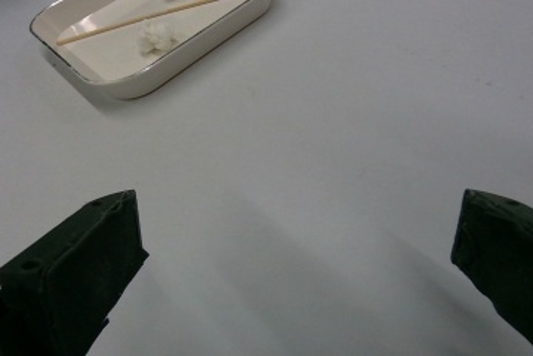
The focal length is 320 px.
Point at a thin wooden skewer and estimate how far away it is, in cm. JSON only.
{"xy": [126, 22], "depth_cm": 25.0}
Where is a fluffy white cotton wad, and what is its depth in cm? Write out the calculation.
Location: (156, 31)
Opposite edges: (139, 37), (172, 37)
Size in pixels = 172 − 139 = 33 px
Real size ≈ 2.1 cm
Distance from the camera = focal length × real size / size in pixels = 320 × 2.1 / 33 = 20.4 cm
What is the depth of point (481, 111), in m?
0.145
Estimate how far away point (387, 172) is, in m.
0.135
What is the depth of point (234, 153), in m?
0.156
